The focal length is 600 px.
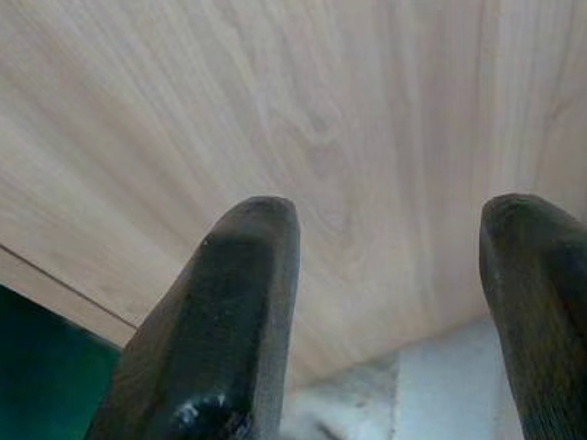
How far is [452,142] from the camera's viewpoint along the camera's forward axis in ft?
1.09

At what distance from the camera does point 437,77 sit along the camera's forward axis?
28.3cm

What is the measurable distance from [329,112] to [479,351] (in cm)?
51.6

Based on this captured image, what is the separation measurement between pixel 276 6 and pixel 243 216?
0.524 ft

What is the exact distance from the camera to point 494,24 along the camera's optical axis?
0.26 meters

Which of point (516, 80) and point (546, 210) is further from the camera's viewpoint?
point (516, 80)

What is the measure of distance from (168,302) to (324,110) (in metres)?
0.22

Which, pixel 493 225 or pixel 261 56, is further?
pixel 261 56

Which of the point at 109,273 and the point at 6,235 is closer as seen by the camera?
the point at 6,235

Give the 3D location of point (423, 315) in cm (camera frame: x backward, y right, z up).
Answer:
(-57.8, 12.8, -9.3)

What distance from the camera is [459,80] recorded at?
0.950ft

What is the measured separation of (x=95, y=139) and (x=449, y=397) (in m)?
0.56

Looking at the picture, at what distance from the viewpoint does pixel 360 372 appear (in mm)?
737

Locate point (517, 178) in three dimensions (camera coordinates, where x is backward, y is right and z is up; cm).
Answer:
(-39.2, 15.4, 2.9)

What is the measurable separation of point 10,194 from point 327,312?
0.29 meters

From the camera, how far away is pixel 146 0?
0.21 m

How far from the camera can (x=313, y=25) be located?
0.24 metres

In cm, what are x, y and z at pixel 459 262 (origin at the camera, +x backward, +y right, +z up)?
(-49.1, 14.1, -3.6)

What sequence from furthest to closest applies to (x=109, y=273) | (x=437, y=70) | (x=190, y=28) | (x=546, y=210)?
(x=109, y=273) > (x=437, y=70) > (x=190, y=28) > (x=546, y=210)

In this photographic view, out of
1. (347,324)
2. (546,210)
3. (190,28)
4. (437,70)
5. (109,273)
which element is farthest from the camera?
(347,324)

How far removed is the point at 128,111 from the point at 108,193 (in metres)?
0.06

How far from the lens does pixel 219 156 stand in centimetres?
29.1

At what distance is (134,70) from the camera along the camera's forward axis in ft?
0.77
